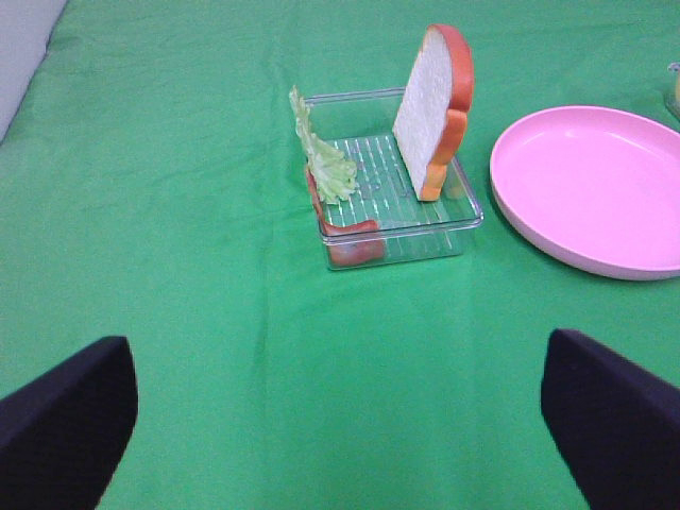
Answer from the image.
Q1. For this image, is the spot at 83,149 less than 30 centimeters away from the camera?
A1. No.

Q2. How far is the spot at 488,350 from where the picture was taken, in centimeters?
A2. About 39.5 centimeters.

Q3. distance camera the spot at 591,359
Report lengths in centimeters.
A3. About 10.1 centimeters.

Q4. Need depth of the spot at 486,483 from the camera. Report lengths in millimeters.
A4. About 334 millimeters.

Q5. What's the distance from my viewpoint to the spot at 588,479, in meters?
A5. About 0.104 meters.

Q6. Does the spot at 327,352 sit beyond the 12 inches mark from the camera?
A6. Yes.

